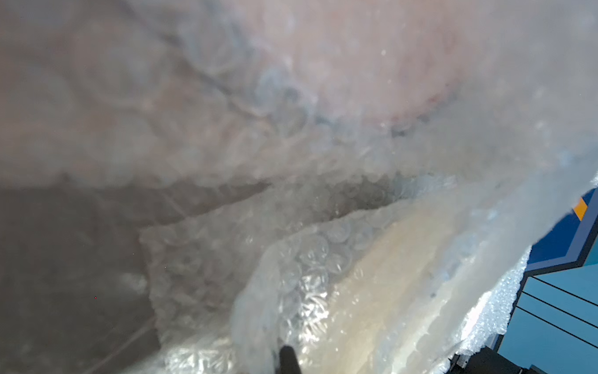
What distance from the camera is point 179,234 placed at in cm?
8.3

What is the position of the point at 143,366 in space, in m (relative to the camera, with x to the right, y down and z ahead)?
(-0.048, 0.052, 0.087)

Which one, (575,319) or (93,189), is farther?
(575,319)

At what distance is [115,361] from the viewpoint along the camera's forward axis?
0.080 metres

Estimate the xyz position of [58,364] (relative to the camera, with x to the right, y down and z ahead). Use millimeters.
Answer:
(-61, 42, 70)

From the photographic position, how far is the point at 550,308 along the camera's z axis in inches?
24.09

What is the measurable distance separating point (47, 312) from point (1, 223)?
0.077 feet

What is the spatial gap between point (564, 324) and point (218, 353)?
753 millimetres

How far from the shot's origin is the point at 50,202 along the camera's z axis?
5.9cm

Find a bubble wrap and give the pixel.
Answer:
(322, 302)

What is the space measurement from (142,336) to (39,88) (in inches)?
2.63

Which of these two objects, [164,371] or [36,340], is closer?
[36,340]

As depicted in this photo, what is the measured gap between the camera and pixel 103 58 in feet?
0.192

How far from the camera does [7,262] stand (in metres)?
0.057

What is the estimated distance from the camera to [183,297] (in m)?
0.090

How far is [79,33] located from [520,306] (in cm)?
82.1

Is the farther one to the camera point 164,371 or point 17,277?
point 164,371

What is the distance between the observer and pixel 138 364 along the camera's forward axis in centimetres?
8.6
